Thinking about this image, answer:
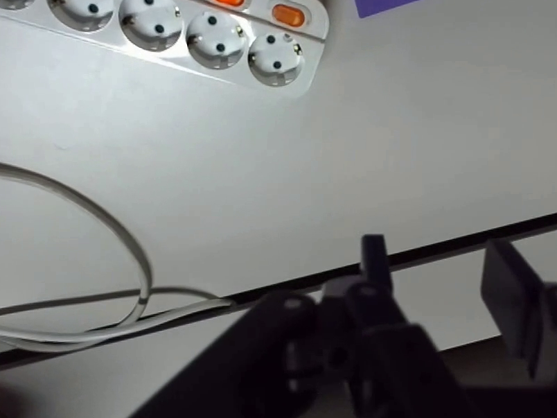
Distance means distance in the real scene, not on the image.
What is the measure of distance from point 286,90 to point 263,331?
0.288 m

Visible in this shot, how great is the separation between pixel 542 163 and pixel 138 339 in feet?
1.464

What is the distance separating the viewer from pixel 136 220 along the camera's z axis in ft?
1.543

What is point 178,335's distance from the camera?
0.551 meters

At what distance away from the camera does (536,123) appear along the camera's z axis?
0.447 metres

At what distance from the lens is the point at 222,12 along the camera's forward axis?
34.8cm

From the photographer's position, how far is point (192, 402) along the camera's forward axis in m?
0.089

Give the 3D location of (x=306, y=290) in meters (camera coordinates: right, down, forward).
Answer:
(0.030, 0.085, 0.533)

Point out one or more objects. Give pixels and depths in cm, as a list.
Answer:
- dull end switch [287, 15]: 35.0 cm

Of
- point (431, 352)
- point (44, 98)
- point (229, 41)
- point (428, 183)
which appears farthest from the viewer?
point (428, 183)

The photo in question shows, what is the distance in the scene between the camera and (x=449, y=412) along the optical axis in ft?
0.243

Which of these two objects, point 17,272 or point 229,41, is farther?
point 17,272

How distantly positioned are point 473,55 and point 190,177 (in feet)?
0.856

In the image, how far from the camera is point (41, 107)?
410mm

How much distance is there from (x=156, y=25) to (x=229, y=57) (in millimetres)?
51

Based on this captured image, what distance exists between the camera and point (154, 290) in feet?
1.694

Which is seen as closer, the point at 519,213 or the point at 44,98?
the point at 44,98

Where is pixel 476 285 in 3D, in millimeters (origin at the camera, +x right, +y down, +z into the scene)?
(225, 88, 554)
